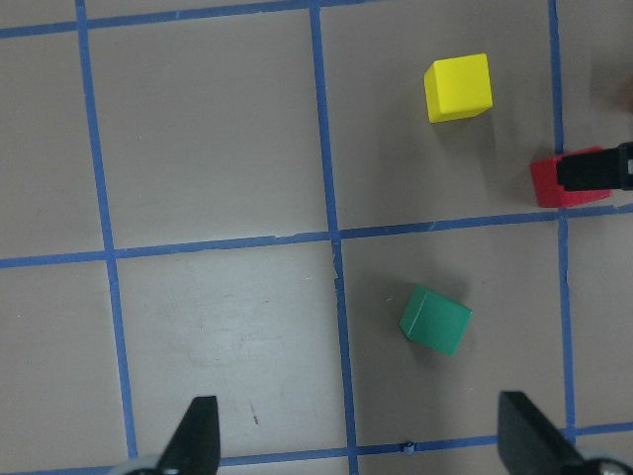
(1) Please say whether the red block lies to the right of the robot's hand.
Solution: yes
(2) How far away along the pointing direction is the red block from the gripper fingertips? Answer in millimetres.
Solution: 299 mm
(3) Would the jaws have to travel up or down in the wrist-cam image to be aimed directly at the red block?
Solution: up
